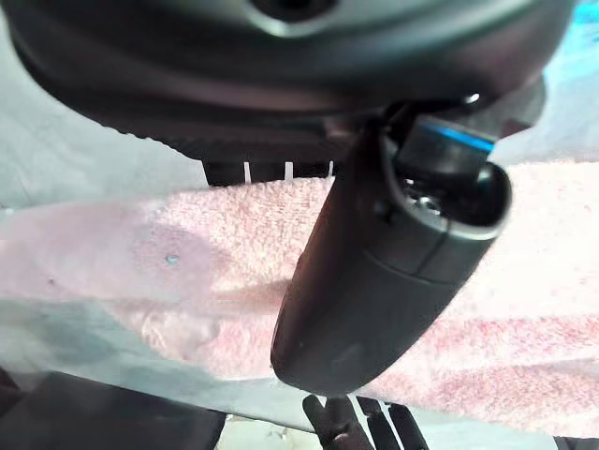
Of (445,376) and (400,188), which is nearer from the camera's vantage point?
(400,188)

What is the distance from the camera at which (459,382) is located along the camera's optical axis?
165 mm

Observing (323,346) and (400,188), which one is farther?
(323,346)

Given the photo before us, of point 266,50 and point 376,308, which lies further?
point 376,308

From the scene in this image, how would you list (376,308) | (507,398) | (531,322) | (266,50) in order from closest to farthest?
(266,50) → (376,308) → (531,322) → (507,398)

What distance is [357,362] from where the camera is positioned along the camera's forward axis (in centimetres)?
8.4

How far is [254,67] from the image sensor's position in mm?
44

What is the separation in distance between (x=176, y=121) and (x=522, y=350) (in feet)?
0.573

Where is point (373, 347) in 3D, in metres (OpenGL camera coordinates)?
(0.020, -0.031, -0.077)

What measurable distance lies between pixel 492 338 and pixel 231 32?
0.543 ft

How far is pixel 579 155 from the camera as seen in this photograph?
154mm

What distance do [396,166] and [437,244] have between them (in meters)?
0.016

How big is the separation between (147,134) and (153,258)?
0.428ft

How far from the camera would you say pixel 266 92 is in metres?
0.047

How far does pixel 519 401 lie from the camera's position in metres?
0.159

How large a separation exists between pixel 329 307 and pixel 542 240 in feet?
0.364

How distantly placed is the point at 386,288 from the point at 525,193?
4.26 inches

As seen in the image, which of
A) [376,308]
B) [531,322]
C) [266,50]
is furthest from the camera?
[531,322]

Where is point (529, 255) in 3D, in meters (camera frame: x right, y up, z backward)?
(0.100, -0.009, -0.123)

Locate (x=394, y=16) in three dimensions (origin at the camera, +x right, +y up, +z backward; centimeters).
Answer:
(1.2, 2.8, -3.6)

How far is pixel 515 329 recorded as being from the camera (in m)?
0.135

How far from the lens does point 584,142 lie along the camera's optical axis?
5.98 inches

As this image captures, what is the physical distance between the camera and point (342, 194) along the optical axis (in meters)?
0.061
